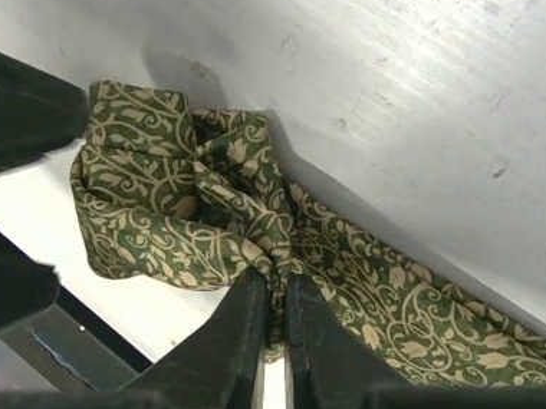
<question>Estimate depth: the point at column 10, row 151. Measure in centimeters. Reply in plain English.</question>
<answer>From the lens, the point at column 10, row 151 is about 11.4 centimeters away.</answer>
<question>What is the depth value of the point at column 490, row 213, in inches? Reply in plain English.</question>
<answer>The depth of the point at column 490, row 213 is 5.4 inches.</answer>
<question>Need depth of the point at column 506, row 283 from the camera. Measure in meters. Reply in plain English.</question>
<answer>Measured from the camera, the point at column 506, row 283 is 0.146 meters away.</answer>
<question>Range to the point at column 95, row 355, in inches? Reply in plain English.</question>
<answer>The camera sees the point at column 95, row 355 at a depth of 14.3 inches.</answer>
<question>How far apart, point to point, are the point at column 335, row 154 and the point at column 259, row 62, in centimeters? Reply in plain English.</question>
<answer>The point at column 335, row 154 and the point at column 259, row 62 are 2.9 centimeters apart.</answer>
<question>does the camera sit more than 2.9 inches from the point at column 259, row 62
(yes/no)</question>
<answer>yes</answer>
